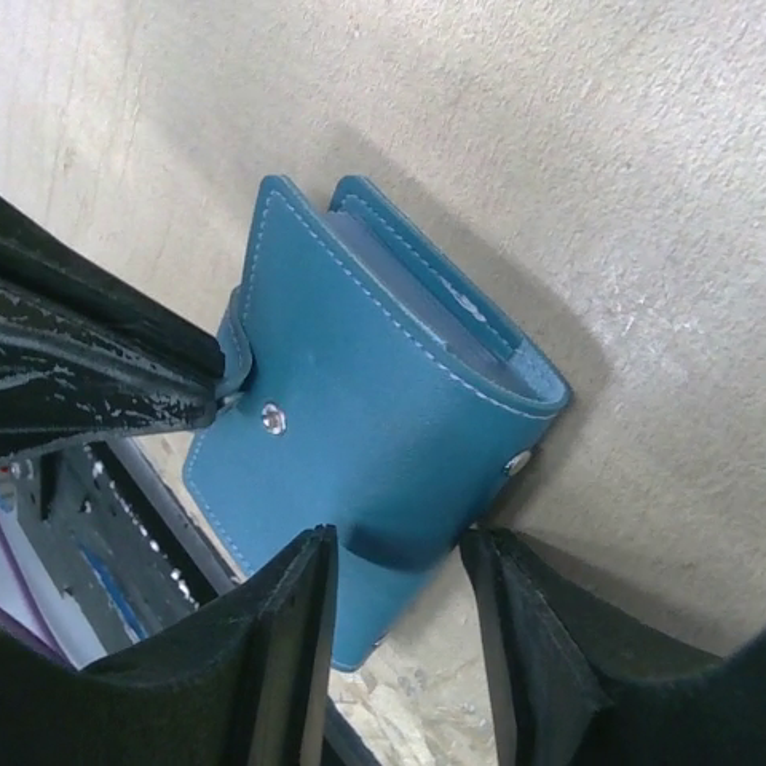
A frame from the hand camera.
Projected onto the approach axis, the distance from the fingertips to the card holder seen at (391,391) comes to 14 mm.
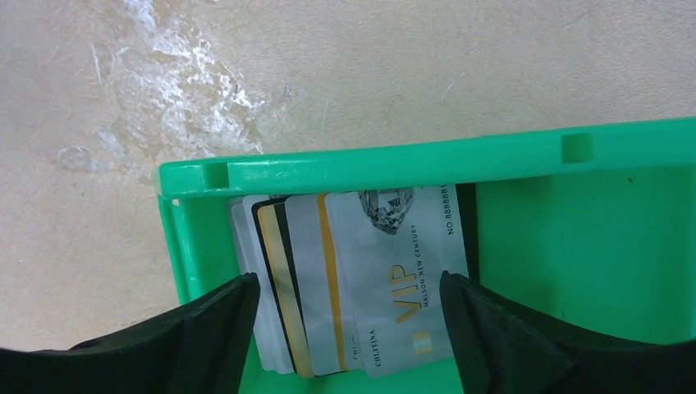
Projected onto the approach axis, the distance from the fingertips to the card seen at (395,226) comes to 21 mm.
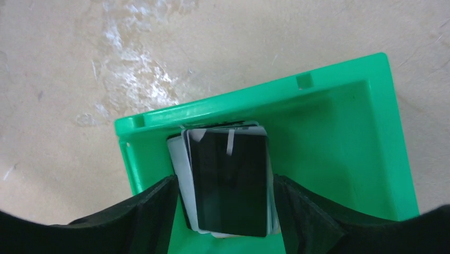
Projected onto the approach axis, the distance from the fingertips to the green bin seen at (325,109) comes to 54 mm.
